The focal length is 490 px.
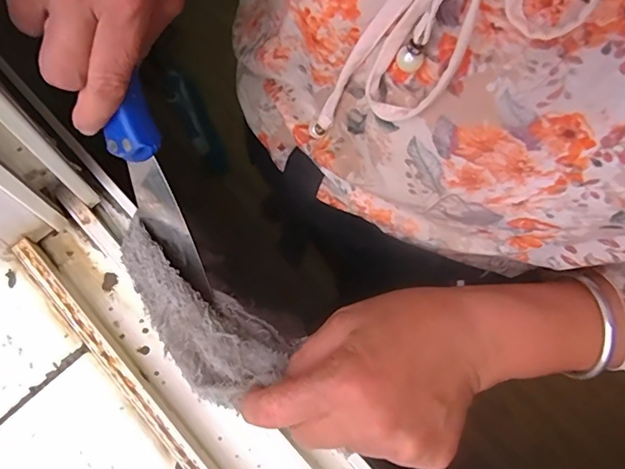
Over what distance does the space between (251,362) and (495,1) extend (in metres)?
0.22

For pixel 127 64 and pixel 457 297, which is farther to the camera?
pixel 457 297

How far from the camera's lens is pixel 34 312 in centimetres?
32.6

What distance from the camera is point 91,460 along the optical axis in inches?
11.78

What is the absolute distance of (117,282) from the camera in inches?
13.17

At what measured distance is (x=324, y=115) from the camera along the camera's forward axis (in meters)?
0.28

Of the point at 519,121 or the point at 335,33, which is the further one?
the point at 335,33

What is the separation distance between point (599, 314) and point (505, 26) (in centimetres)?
17.5

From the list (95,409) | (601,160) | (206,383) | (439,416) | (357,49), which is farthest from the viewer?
(95,409)

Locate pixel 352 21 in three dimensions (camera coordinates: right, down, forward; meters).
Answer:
(0.018, -0.094, 0.215)

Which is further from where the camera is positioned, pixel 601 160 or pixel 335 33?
pixel 335 33

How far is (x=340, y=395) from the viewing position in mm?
234

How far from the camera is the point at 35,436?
11.94 inches

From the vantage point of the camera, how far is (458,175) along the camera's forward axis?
22.7 centimetres

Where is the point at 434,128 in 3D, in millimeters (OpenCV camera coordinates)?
(56, -49, 222)

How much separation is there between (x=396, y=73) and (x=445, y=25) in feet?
0.10

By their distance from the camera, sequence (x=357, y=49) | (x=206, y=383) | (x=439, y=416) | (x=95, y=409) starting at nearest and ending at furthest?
(x=357, y=49) < (x=439, y=416) < (x=206, y=383) < (x=95, y=409)

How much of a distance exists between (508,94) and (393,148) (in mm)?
61

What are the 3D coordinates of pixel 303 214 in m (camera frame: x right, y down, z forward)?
(-0.008, -0.017, 0.407)

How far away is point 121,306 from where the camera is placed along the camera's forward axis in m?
0.33

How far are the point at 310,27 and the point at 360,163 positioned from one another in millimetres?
79

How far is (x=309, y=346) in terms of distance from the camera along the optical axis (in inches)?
10.77

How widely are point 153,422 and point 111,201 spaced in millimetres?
159
